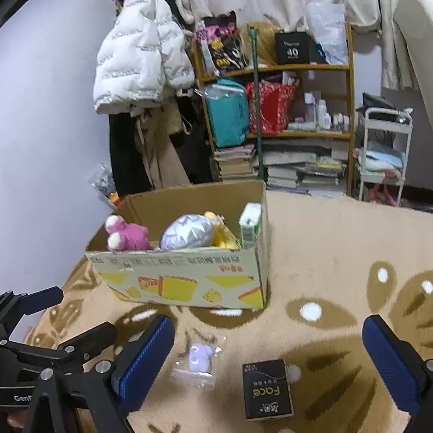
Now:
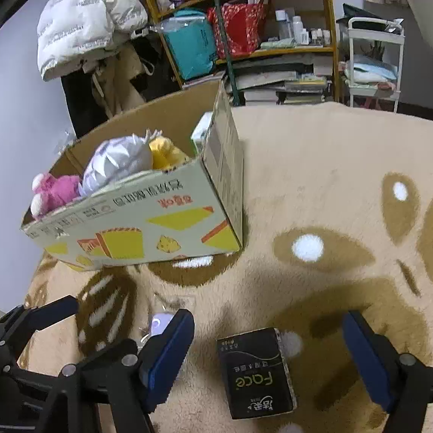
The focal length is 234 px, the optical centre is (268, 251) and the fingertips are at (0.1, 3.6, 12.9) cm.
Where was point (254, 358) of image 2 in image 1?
[268, 377]
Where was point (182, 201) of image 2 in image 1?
[235, 270]
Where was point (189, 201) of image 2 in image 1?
[240, 271]
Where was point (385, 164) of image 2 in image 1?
[375, 253]
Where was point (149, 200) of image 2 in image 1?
[214, 264]
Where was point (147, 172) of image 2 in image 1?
[219, 248]
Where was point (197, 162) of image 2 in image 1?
[253, 249]
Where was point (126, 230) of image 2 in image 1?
[186, 280]
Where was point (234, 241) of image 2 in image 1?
[260, 301]
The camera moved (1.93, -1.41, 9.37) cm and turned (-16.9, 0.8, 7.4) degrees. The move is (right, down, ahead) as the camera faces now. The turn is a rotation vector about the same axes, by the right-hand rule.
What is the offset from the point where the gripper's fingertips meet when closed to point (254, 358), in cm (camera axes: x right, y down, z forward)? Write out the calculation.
Match in image 1: (268, 377)
Lens distortion: too large to triangulate
Estimated depth ≈ 15.2 cm
Right of the camera ≈ -0.9 cm
Down from the camera ≈ 7.6 cm
From the fingertips = (right, down, depth) - fingertips = (-0.9, 7.6, 15.2) - (0.1, 3.6, 12.9) = (-1.0, 4.0, 2.3) cm
Would the fingertips close on that exact spot? no
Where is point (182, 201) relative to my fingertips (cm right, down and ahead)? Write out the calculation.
Match in image 1: (235, 270)
Lens distortion: too large to triangulate
Estimated depth ≈ 15.1 cm
Right of the camera ≈ -5.9 cm
Down from the camera ≈ -3.4 cm
From the fingertips = (right, down, depth) - fingertips = (-5.9, -3.4, 15.1) - (0.1, 3.6, 12.9) = (-6.0, -7.0, 2.2) cm
Would the fingertips close on that exact spot? no
